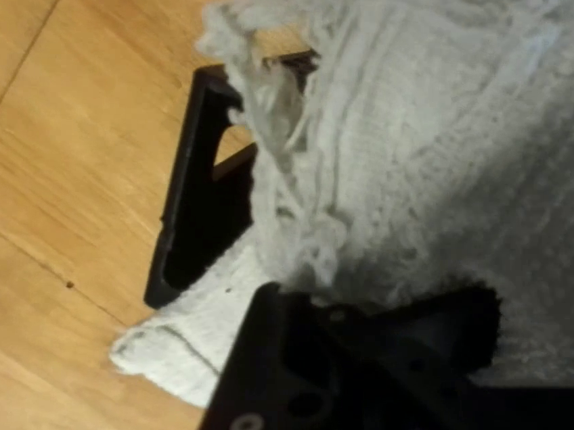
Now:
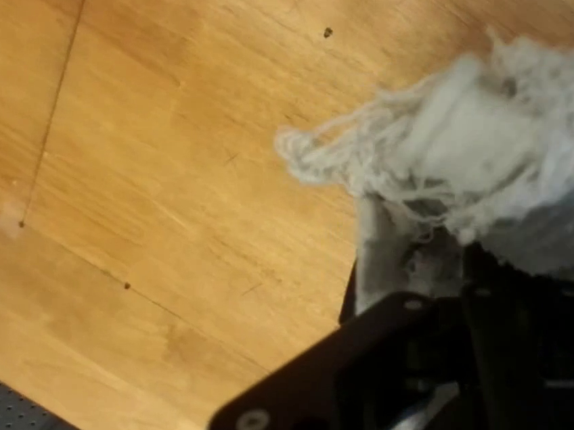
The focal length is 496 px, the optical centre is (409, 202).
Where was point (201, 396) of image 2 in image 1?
[136, 408]
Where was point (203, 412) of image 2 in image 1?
[135, 424]
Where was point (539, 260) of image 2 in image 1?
moved
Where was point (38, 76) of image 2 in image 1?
[0, 36]
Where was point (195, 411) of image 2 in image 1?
[126, 422]
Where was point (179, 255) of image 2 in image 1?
[140, 264]
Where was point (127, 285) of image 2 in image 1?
[70, 284]
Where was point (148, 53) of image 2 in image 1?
[149, 43]
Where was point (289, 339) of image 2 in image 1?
hidden
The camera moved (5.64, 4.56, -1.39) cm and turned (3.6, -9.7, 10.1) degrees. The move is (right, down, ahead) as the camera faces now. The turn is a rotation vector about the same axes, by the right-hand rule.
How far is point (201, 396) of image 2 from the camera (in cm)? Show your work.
In image 1: (136, 408)
Lens distortion: small
With the camera's turn undone = (136, 408) rotated by (-3.6, 9.7, -10.1) degrees = (270, 466)
Parallax in y = 466 - 396 = 70 px
Pixels from centre = 466 - 202 = 264 px
Depth = (focal length · move down - pixels from centre · move ahead) / parallax = (496 · 4.56 - 264 · (-1.39)) / 70 = (2261.76 - (-366.96)) / 70 = 2628.72 / 70 = 37.6 cm
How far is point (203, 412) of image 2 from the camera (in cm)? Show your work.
In image 1: (135, 424)
Lens distortion: small
With the camera's turn undone = (135, 424) rotated by (-3.6, 9.7, -10.1) degrees = (272, 482)
Parallax in y = 482 - 412 = 70 px
Pixels from centre = 482 - 202 = 280 px
Depth = (focal length · move down - pixels from centre · move ahead) / parallax = (496 · 4.56 - 280 · (-1.39)) / 70 = (2261.76 - (-389.2)) / 70 = 2650.96 / 70 = 37.9 cm
